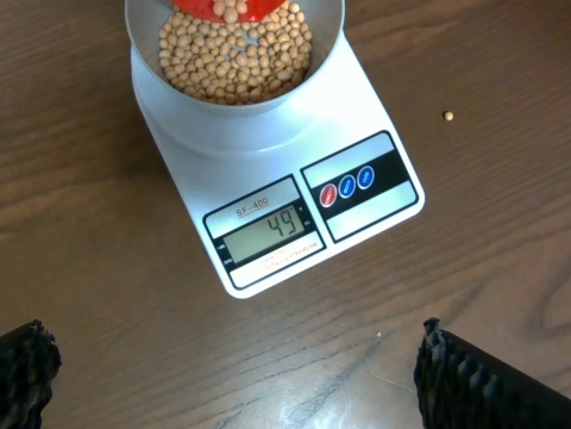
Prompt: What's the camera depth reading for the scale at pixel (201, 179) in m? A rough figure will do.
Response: 0.26 meters.

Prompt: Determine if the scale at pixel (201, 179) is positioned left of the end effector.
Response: Yes.

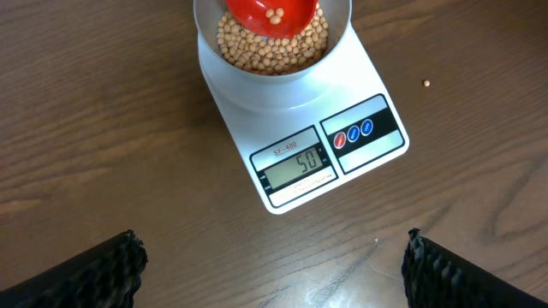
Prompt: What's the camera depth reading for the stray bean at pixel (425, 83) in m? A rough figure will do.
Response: 0.29 meters.

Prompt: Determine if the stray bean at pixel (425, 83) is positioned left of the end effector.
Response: No.

